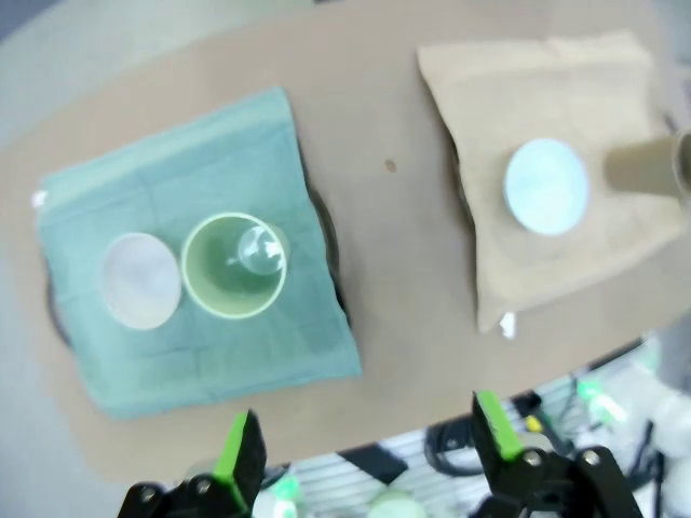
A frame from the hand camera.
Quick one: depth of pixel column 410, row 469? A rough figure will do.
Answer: 71 centimetres
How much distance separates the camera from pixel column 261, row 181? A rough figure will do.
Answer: 44 centimetres
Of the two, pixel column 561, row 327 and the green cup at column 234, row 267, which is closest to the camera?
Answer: the green cup at column 234, row 267
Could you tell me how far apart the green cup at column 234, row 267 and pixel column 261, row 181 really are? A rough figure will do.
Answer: 10 centimetres
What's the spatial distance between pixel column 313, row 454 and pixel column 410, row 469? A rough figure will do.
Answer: 30 centimetres
